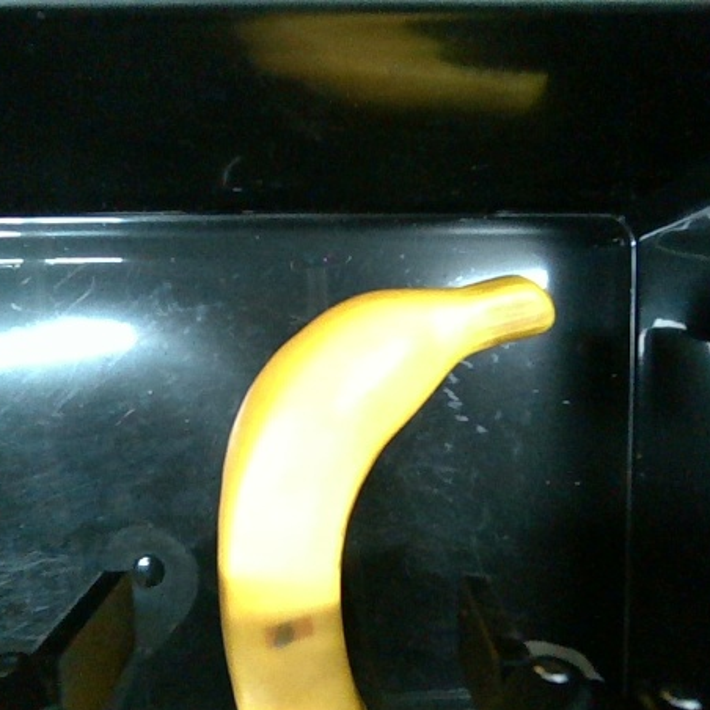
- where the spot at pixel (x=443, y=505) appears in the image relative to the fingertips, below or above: Above.
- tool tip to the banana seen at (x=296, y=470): 4.5 centimeters.
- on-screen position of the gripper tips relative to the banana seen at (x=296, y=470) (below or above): Below.
